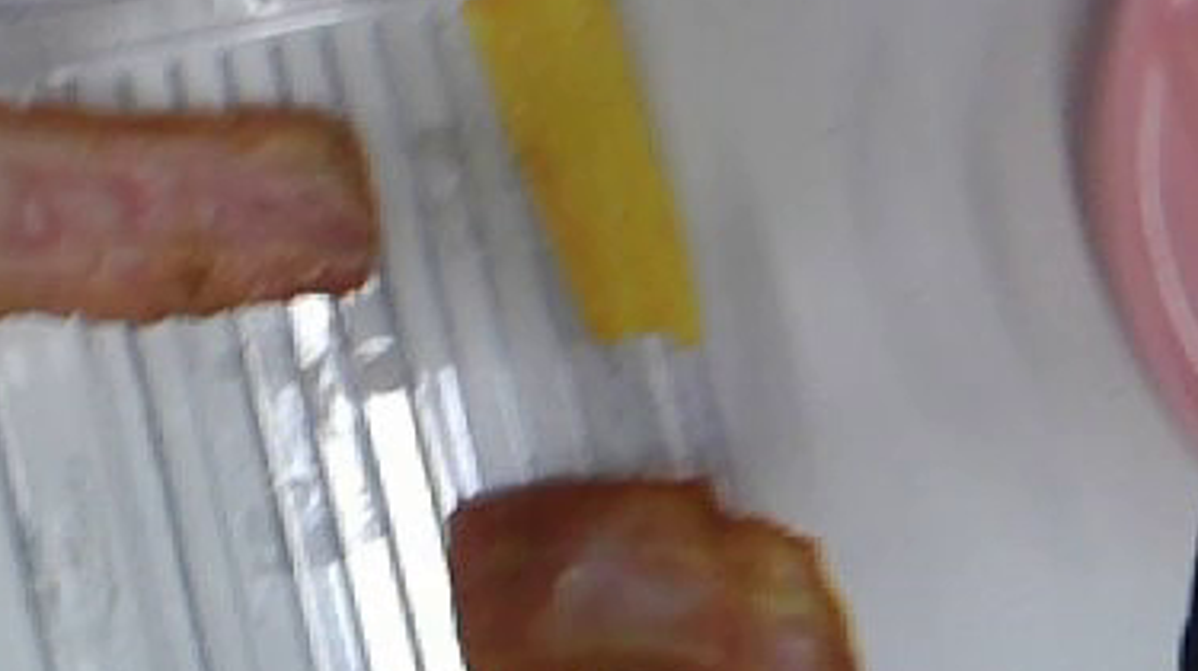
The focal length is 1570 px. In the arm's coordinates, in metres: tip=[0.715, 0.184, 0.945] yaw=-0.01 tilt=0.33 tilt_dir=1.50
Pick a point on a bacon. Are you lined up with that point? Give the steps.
Bacon: pixel (583, 576)
Going straight down, the gripper lands at: (522, 293)
Offset right in the picture ≈ 0.014 m
Offset up in the picture ≈ -0.058 m
Picture right, in the arm's axes = (cos(yaw), sin(yaw)) = (cos(-0.01), sin(-0.01)) = (1.000, -0.010)
Picture up, in the arm's axes = (-sin(yaw), cos(yaw)) = (0.010, 1.000)
Move = offset right · picture right + offset up · picture up = 0.014 · (1.000, -0.010) + (-0.058) · (0.010, 1.000) = (0.013, -0.058) m
New position = tip + move = (0.715, 0.184) + (0.013, -0.058) = (0.728, 0.126) m
Length of the move = √(0.013² + (-0.058)²) = 0.059 m
Lined up (within 0.02 m)? 0.059 ≥ 0.02, so no
